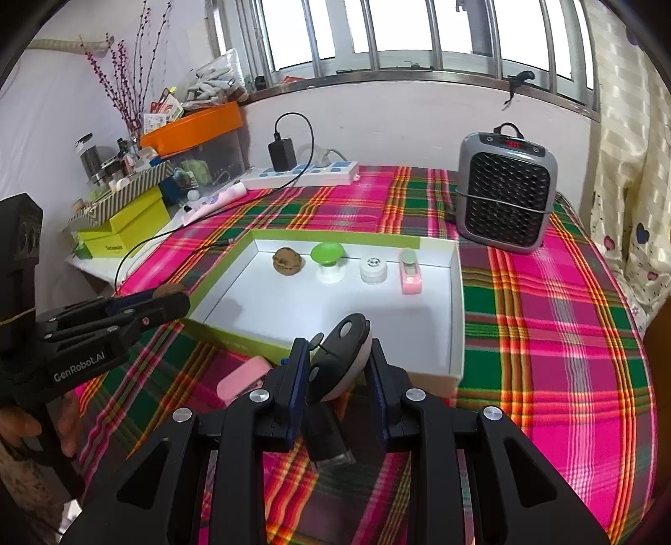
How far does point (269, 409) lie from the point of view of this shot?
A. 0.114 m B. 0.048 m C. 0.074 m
C. 0.074 m
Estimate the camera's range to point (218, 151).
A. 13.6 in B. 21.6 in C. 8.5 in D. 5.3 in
B. 21.6 in
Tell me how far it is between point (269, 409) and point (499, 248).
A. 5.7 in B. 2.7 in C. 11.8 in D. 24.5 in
C. 11.8 in
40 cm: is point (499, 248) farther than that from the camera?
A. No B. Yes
A. No
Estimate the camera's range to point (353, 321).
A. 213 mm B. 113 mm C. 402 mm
B. 113 mm
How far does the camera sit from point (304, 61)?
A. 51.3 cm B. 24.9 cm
A. 51.3 cm
